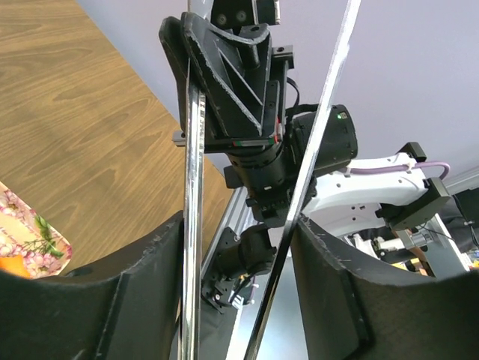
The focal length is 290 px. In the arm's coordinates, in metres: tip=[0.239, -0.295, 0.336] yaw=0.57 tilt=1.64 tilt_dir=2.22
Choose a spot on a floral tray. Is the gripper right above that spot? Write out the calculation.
Floral tray: at (27, 235)
Where the gripper would land: (1, 350)
Error right in the picture ≈ -0.038 m (as if seen from straight overhead; perspective puts the point's pixel right of the landing spot)
Error up in the picture ≈ 0.119 m
Picture right, in the arm's axes = (cos(yaw), sin(yaw)) = (cos(0.57), sin(0.57)) = (0.842, 0.540)
Picture up, in the arm's axes = (-sin(yaw), cos(yaw)) = (-0.540, 0.842)
Move = error right * picture right + error up * picture up = -0.038 * (0.842, 0.540) + 0.119 * (-0.540, 0.842) = (-0.096, 0.080) m
New position = tip + move = (0.239, -0.295) + (-0.096, 0.080) = (0.143, -0.215) m
Distance to move = sqrt((-0.096)^2 + 0.080^2) = 0.125 m
Lined up (within 0.02 m)? 0.125 >= 0.02, so no
